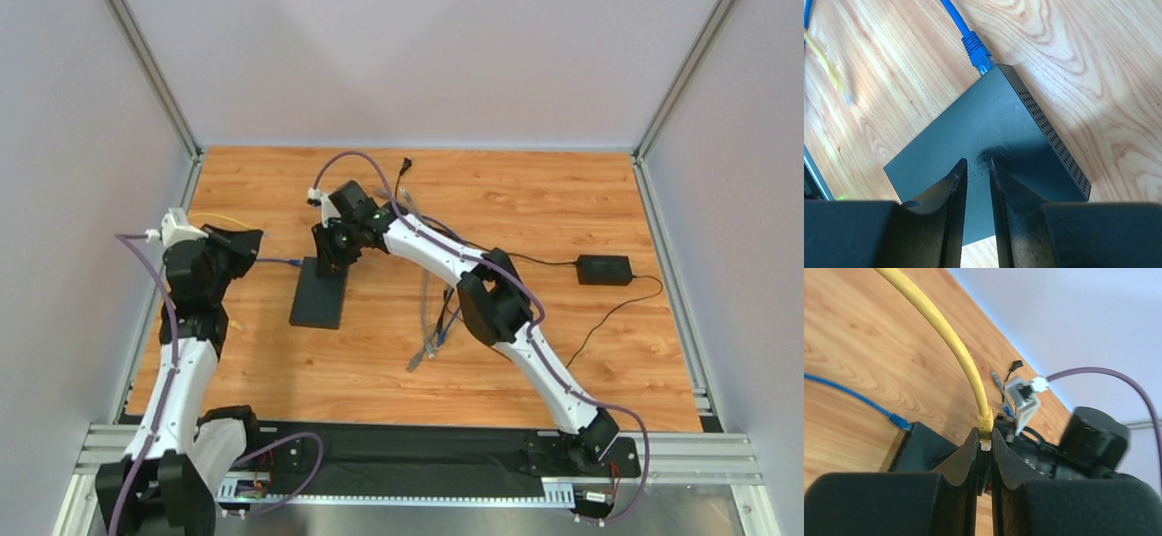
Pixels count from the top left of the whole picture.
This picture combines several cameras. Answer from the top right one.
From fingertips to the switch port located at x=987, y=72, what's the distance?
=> Roughly 60 mm
